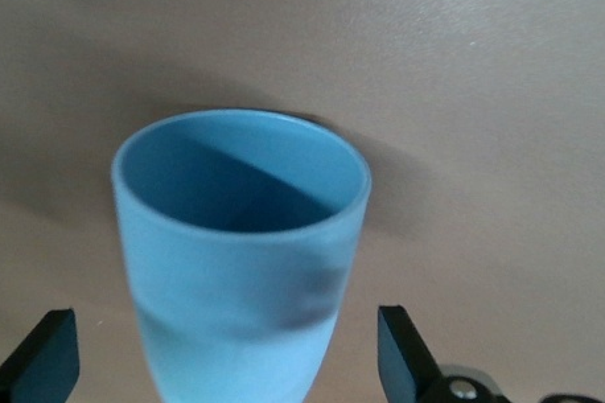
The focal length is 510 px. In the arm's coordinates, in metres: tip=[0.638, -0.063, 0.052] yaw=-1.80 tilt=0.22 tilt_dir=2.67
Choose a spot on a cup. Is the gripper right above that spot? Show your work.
Cup: pixel (239, 201)
Spot straight below the gripper: (228, 316)
Offset right in the image ≈ 0.002 m
Offset up in the image ≈ 0.020 m
Image right, in the arm's axes = (cos(yaw), sin(yaw)) = (cos(-1.80), sin(-1.80)) = (-0.227, -0.974)
Image up, in the arm's axes = (-sin(yaw), cos(yaw)) = (0.974, -0.227)
Move = offset right × image right + offset up × image up = 0.002 × (-0.227, -0.974) + 0.020 × (0.974, -0.227) = (0.019, -0.006) m
Target = tip + move = (0.638, -0.063) + (0.019, -0.006) = (0.657, -0.069) m
Length of the move = √(0.019² + (-0.006)²) = 0.01992 m
Lined up (within 0.02 m)? 0.01992 < 0.02, so yes
